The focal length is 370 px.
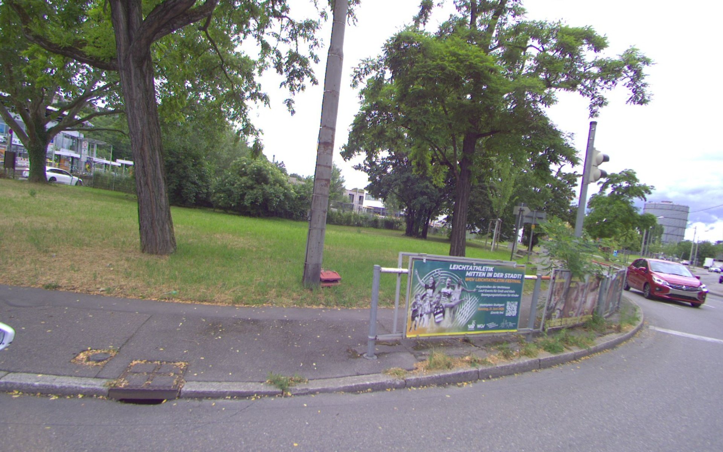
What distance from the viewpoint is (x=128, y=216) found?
1292cm

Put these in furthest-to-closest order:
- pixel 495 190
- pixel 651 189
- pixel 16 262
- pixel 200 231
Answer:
pixel 651 189, pixel 495 190, pixel 200 231, pixel 16 262

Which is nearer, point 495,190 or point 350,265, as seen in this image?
point 350,265

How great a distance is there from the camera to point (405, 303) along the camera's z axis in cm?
656

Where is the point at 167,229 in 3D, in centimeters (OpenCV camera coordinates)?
(-380, -11, 721)

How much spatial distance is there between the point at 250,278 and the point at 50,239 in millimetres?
4190

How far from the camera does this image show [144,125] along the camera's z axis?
667 centimetres

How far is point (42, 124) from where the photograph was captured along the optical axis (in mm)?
21411

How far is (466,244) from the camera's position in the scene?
12.5 metres

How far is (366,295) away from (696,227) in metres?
91.1

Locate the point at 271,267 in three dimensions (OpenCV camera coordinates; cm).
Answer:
(-191, 63, 774)

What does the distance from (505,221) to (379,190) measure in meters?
11.1

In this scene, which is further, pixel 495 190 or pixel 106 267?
pixel 495 190

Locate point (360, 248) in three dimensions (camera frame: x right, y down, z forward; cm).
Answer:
(-9, 43, 1367)

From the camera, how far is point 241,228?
46.5ft

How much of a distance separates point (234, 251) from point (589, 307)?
7.53m

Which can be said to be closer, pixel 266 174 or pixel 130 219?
pixel 130 219

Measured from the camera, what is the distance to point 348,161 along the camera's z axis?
90.9ft

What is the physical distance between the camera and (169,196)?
729 centimetres

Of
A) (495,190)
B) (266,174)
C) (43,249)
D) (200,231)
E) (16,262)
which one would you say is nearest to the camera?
(16,262)

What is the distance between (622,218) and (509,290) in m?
59.2

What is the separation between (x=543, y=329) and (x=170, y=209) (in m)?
7.00

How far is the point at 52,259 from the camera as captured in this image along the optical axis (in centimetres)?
602
